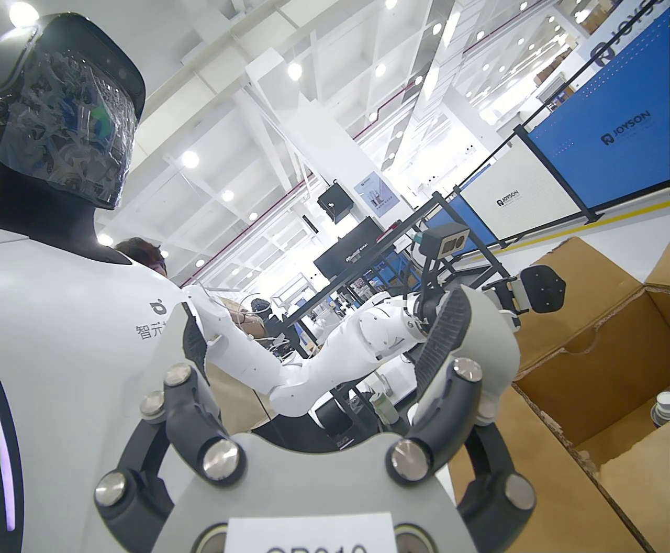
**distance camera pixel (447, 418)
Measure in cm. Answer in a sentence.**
Pixel (447, 418) sits 6.4 cm from the camera.

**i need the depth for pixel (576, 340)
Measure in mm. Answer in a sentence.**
The distance from the camera to pixel (576, 340) is 324 mm.

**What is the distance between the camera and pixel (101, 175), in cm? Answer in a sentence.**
Pixel (101, 175) has a depth from the camera of 28.3 cm.

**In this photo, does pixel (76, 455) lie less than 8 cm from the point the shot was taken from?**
No

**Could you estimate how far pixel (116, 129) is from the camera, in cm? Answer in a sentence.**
Looking through the camera, pixel (116, 129) is about 29.1 cm away.

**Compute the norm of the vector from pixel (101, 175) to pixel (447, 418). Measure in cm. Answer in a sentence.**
As the crow flies, pixel (101, 175) to pixel (447, 418) is 39.1 cm.

